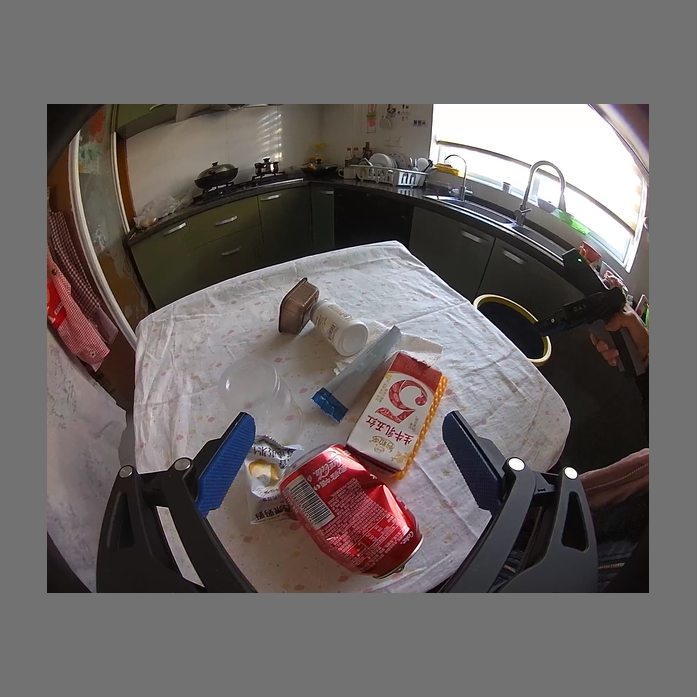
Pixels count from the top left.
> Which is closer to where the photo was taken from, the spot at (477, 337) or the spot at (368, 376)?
The spot at (368, 376).
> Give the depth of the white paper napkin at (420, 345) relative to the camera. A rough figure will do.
26 cm.
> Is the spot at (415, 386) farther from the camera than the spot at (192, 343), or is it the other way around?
The spot at (192, 343).
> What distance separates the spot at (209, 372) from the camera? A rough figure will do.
28 cm.
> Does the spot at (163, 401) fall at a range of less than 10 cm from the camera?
No.
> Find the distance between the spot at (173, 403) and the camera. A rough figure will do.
24 cm.
